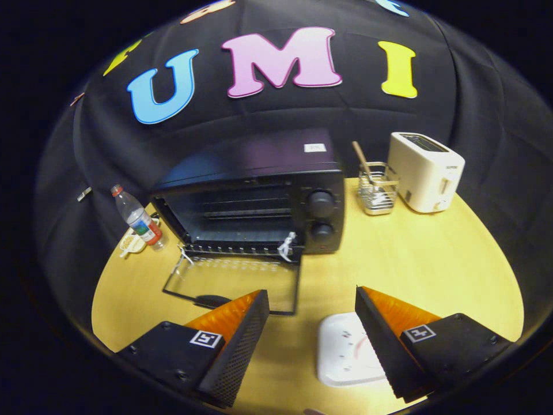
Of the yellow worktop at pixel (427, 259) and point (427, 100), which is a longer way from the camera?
point (427, 100)
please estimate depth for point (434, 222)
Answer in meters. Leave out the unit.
0.326
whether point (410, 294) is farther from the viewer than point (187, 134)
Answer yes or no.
No.
